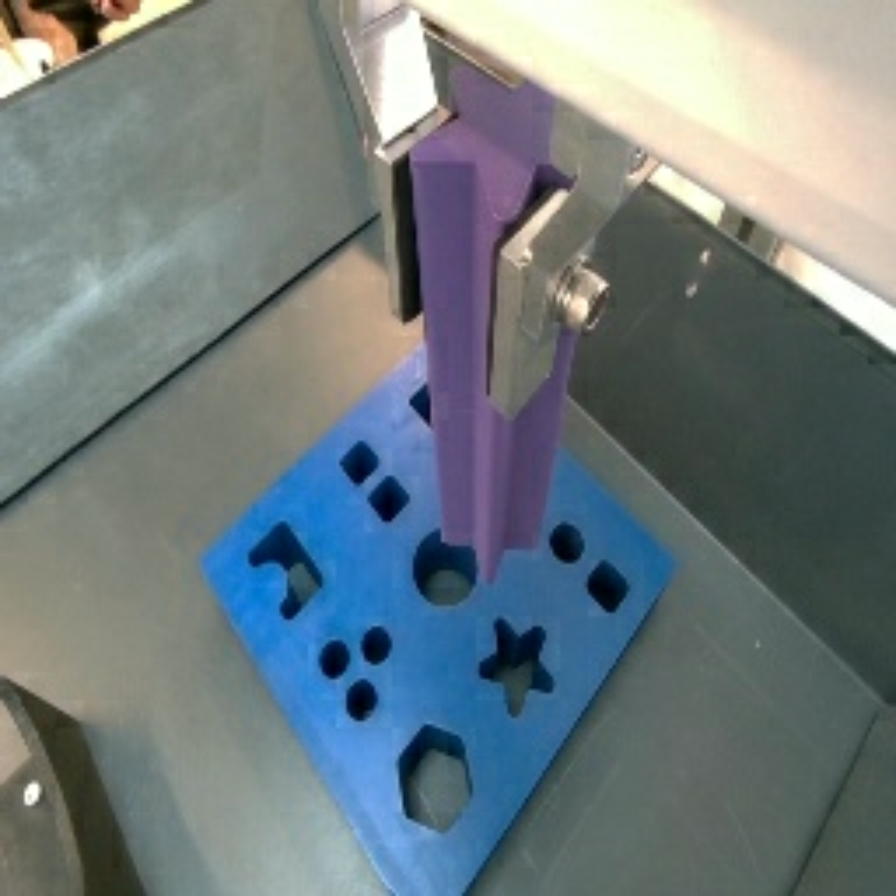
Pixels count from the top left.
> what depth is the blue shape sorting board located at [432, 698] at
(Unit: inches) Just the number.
12.8
